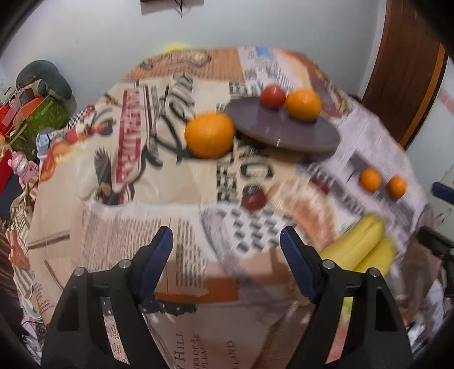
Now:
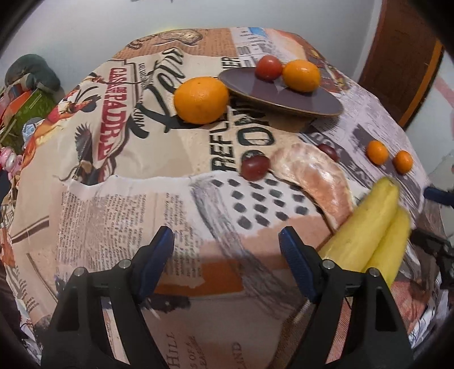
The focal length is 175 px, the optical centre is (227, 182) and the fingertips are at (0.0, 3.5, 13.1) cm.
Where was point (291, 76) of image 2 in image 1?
[293, 107]
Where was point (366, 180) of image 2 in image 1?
[355, 208]
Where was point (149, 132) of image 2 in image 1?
[163, 162]
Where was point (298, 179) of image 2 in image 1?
[290, 211]
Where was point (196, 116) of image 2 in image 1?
[204, 151]
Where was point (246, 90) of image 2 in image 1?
[250, 122]
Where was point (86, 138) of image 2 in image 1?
[105, 162]
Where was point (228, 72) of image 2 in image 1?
[235, 102]
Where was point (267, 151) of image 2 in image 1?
[265, 185]
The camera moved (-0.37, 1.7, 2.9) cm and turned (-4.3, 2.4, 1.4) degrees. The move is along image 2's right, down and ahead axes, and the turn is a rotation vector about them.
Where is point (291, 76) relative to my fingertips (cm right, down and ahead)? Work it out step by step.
Same point in image 1: (293, 107)
Lens distortion: too large to triangulate
Estimated depth ≈ 22.7 cm
Right of the camera ≈ 10.2 cm
Down from the camera ≈ -16.9 cm
Offset = (right, down, depth) − fingertips = (10.2, -16.9, 22.7) − (0.0, 3.5, 13.1) = (10.2, -20.4, 9.6) cm
Between the fingers? no
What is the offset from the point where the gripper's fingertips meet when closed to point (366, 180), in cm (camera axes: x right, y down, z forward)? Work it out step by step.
Same point in image 1: (355, 208)
Lens distortion: too large to triangulate
Estimated depth ≈ 15.4 cm
Right of the camera ≈ 15.9 cm
Down from the camera ≈ -0.3 cm
Offset = (right, down, depth) − fingertips = (15.9, -0.3, 15.4) − (0.0, 3.5, 13.1) = (15.9, -3.8, 2.3) cm
Between the fingers? no
